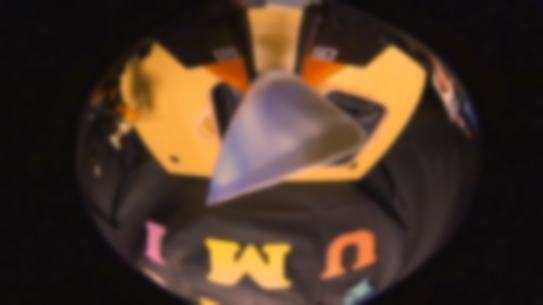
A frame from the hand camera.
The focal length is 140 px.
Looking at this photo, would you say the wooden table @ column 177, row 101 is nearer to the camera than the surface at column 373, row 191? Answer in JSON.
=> {"answer": true}
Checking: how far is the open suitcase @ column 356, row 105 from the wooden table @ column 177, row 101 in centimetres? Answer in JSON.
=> {"answer_cm": 50.0}
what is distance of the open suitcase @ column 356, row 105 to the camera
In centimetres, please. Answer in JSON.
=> {"answer_cm": 28.5}
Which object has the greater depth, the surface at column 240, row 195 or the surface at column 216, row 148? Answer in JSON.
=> {"answer": "surface at column 240, row 195"}
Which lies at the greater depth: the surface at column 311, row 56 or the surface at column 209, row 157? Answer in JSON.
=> {"answer": "surface at column 209, row 157"}
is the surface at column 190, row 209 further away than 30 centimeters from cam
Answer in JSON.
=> {"answer": true}
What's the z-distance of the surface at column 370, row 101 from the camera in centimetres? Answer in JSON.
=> {"answer_cm": 27.1}
